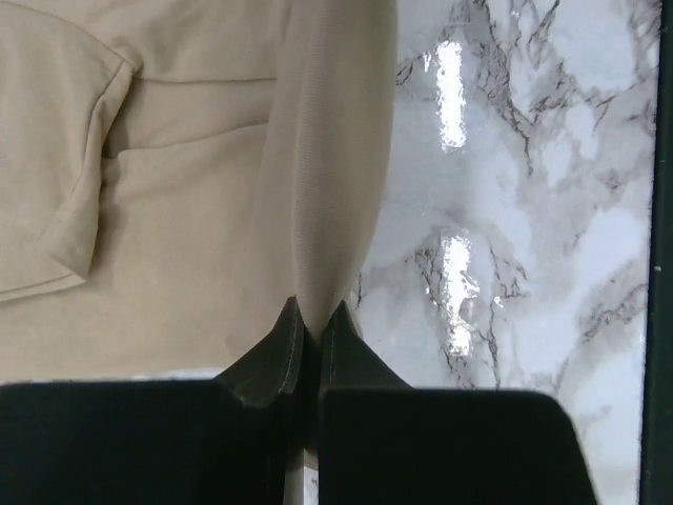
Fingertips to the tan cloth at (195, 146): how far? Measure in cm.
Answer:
It measures 10.6 centimeters.
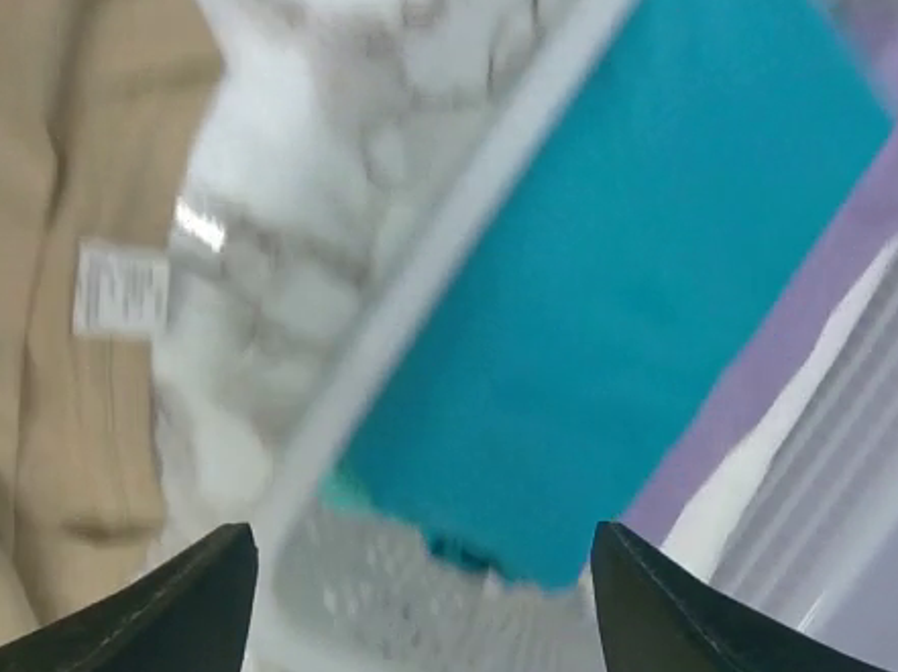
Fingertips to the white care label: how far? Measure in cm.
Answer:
It measures 19.1 centimeters.
